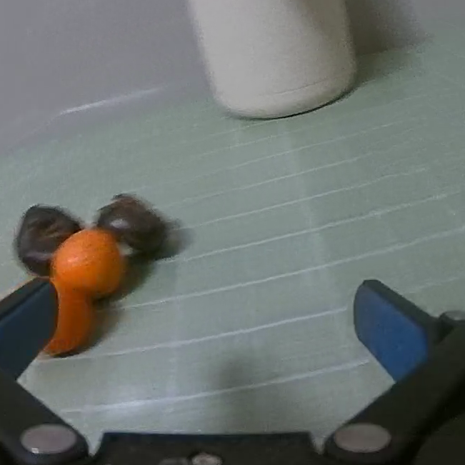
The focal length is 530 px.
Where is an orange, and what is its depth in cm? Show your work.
Position in the image: (87, 263)
Opposite edges: (57, 250), (124, 272)
Span in the image = √((124 - 57)² + (272 - 250)²) = 71 px
Actual span ≈ 3.6 cm
Depth = focal length × actual span / span in the image = 530 × 3.6 / 71 = 26.9 cm
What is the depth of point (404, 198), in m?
0.285
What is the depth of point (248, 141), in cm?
41.1
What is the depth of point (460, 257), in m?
0.226
